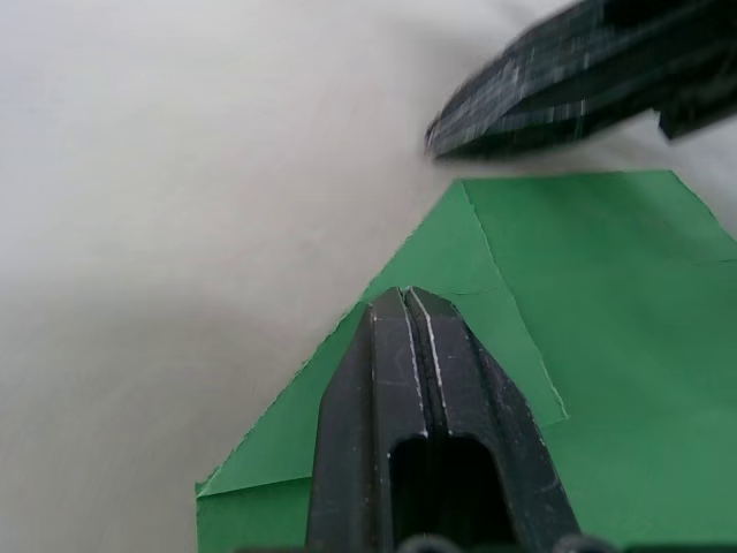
<question>From where this photo was taken, how far away is pixel 268,483? A rough figure will do. Reply in plain English.</question>
<answer>I'd estimate 77 mm.</answer>
<question>In this picture, how far from the camera is pixel 462,355? A rough figure will do. Reply in plain English.</question>
<answer>Maybe 68 mm.</answer>
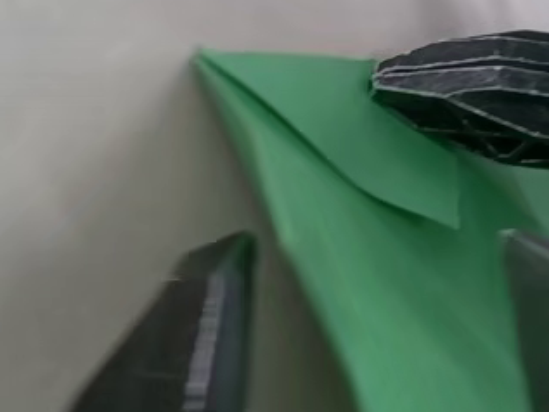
<question>From where this photo was taken, how far away is pixel 423,115? A rough figure will do. Reply in plain English.</question>
<answer>I'd estimate 168 mm.</answer>
<question>In this picture, how far from the camera is pixel 451,203? A rough figure will do. Reply in plain English.</question>
<answer>Maybe 175 mm.</answer>
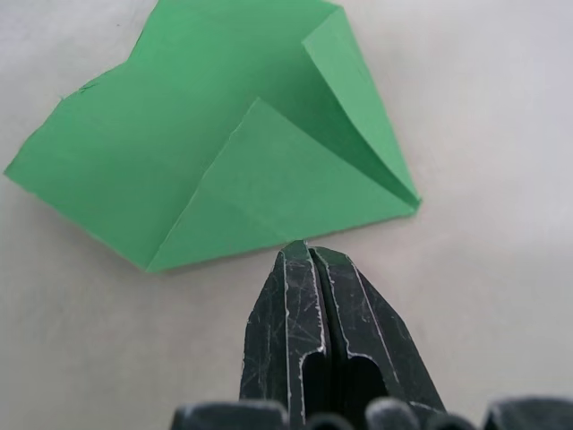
<question>From where this photo was taken, how far away is pixel 322,164? A rough figure will do. Reply in plain English.</question>
<answer>I'd estimate 122 mm.</answer>
<question>In this picture, how far from the camera is pixel 381,211? A rough figure will do. Reply in plain English.</question>
<answer>Maybe 124 mm.</answer>
